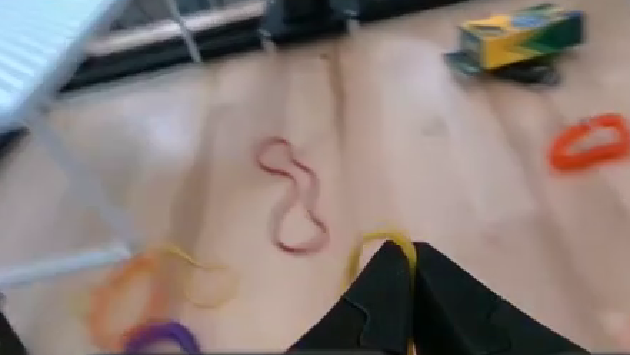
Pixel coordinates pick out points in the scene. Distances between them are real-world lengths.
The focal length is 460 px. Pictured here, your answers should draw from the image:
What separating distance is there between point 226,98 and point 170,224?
0.618ft

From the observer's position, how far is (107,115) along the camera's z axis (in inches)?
22.68

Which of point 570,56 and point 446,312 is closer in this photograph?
point 446,312

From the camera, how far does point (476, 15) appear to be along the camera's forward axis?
524 mm

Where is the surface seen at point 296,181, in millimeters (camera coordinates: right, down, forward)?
(-14, 3, 384)

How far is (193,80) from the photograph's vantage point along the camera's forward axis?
0.59 m

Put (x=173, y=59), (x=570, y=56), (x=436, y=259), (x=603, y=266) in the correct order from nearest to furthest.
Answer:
(x=436, y=259), (x=603, y=266), (x=570, y=56), (x=173, y=59)

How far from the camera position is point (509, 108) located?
14.86 inches

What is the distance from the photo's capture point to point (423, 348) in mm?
83

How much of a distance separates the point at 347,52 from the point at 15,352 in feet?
1.34

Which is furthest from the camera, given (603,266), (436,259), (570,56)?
(570,56)

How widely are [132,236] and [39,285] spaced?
0.08 m

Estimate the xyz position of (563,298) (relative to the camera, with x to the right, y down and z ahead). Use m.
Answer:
(0.137, 0.067, 0.240)

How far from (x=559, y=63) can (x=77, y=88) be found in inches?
23.51

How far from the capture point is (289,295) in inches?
11.79

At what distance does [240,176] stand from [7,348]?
196 millimetres

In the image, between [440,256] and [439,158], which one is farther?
[439,158]

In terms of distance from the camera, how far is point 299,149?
0.42 m

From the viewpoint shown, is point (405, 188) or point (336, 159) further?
point (336, 159)

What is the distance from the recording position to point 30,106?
297mm

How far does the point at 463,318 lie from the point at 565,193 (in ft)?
0.89

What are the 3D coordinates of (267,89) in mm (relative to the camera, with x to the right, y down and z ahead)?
(-50, -96, 517)

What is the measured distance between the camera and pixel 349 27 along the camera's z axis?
0.57 m
